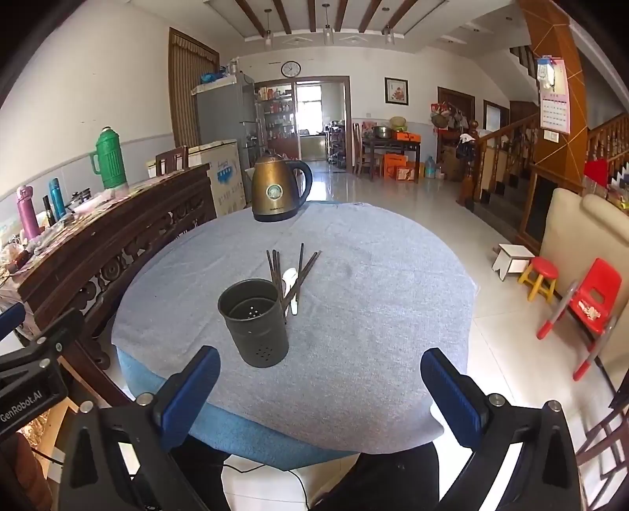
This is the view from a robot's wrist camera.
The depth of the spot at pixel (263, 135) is 3.42m.
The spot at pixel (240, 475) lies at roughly 0.58m from the camera.
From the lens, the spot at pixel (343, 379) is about 0.25m away.
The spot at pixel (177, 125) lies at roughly 1.90m from the camera.
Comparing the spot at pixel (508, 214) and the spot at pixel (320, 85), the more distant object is the spot at pixel (320, 85).
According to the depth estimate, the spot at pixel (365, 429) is 0.20m from the camera.
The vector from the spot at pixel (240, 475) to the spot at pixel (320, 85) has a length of 5.04m.
